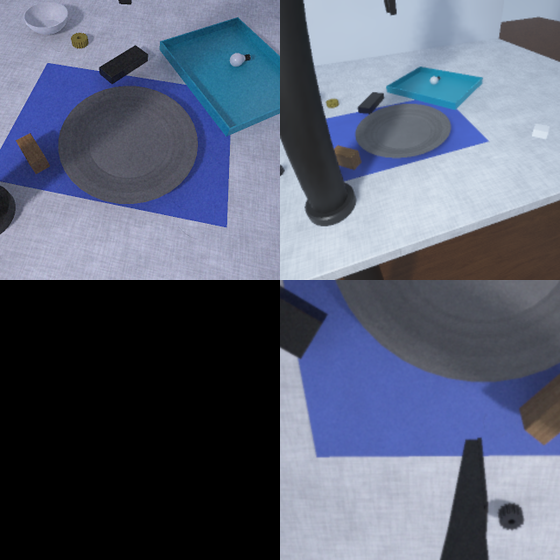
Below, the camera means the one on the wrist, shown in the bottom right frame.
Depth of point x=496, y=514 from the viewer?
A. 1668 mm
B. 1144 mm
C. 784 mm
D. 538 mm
D.
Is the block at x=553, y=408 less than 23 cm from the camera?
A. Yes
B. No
B.
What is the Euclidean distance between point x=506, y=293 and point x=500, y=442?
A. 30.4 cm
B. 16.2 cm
B.
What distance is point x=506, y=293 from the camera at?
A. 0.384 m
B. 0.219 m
A.
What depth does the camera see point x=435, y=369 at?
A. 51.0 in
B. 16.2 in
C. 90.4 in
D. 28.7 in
B.
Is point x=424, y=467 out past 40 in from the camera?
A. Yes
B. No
B.
